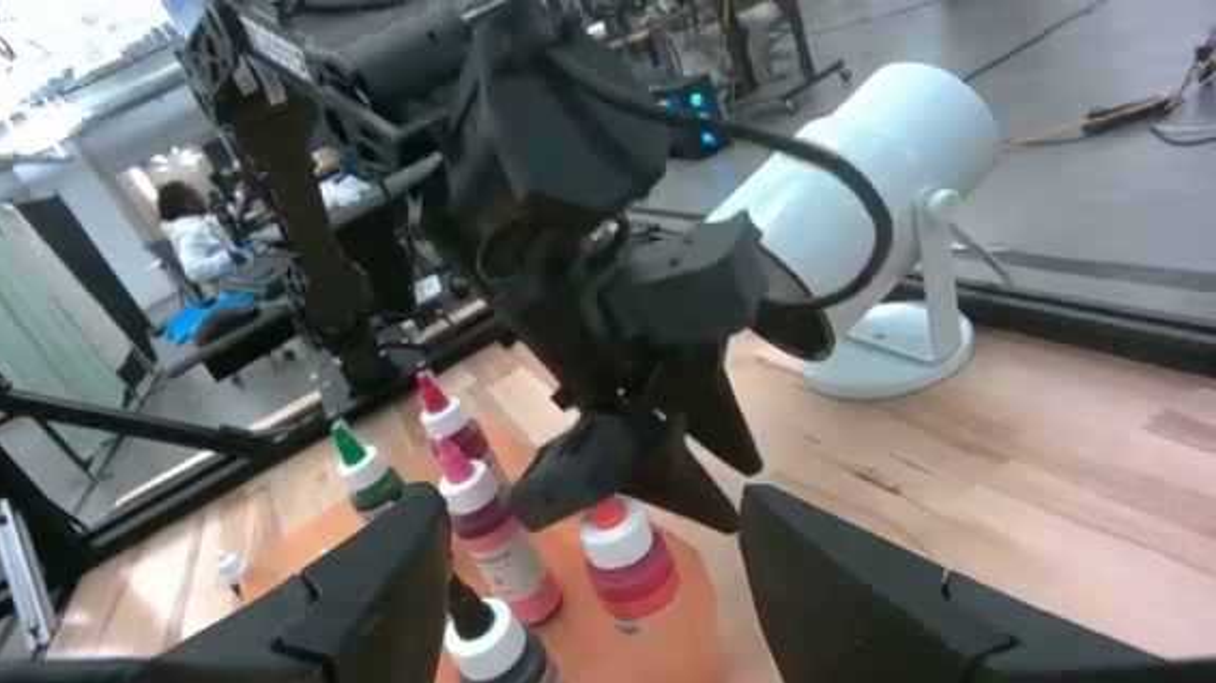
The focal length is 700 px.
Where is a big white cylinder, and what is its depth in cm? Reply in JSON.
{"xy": [912, 127], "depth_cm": 37.1}
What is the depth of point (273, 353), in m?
1.300
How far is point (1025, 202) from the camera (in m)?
2.368
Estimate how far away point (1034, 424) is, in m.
0.357
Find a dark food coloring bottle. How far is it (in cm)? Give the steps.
Pixel: (512, 679)
Edges: (459, 668), (523, 625)
Span in pixels = √((523 - 459)² + (668 - 625)²) = 77 px
Physical span ≈ 2.7 cm
Depth = focal length · physical span / span in pixels = 700 · 2.7 / 77 = 24.5 cm
